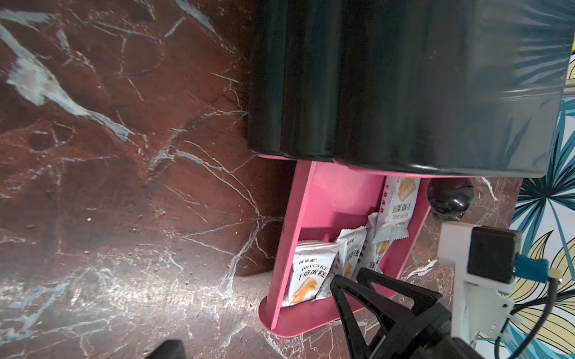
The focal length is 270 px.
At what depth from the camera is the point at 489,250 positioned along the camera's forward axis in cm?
16.3

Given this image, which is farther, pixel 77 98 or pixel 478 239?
pixel 77 98

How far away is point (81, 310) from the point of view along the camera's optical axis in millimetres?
210

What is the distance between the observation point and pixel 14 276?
0.626 feet

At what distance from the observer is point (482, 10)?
11.6 cm

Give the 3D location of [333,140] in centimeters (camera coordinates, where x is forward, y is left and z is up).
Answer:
(14.7, -2.6, 1.9)

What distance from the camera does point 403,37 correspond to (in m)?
0.114

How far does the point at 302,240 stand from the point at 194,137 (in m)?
0.125

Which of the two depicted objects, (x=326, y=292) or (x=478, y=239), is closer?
(x=478, y=239)

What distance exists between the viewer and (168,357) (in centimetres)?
8.6

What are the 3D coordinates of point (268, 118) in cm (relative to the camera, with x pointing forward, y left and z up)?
(20.4, 1.3, 4.1)

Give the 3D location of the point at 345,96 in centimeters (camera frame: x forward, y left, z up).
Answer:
(13.7, -3.0, 3.9)

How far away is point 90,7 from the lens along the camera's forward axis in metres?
0.198

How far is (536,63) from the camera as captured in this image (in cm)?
14.8

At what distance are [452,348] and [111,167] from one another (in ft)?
0.763

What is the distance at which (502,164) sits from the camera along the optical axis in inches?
5.50

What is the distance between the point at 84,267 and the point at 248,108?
17.2 cm

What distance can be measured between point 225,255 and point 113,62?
0.553 feet

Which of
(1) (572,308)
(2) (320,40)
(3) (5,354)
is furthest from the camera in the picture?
(1) (572,308)

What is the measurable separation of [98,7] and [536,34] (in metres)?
0.273

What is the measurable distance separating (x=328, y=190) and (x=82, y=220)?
0.188m

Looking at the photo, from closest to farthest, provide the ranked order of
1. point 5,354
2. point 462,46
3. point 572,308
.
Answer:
point 462,46 → point 5,354 → point 572,308

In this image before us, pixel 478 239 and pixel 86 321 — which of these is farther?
pixel 86 321
